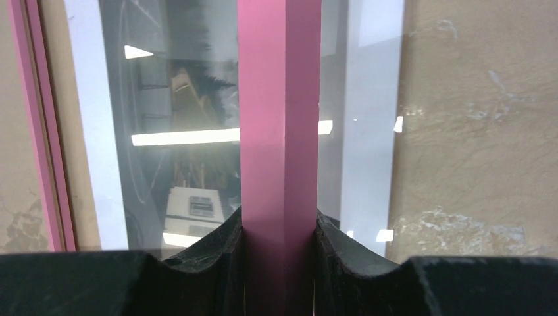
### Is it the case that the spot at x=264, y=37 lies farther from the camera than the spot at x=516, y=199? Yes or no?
No

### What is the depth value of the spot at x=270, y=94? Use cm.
Roughly 10 centimeters

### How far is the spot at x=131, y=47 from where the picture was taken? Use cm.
Roughly 26 centimeters

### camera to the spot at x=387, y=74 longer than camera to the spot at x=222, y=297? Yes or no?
Yes

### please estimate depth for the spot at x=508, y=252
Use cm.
Roughly 22 centimeters

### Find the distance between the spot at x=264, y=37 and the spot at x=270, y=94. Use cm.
Roughly 2 centimeters

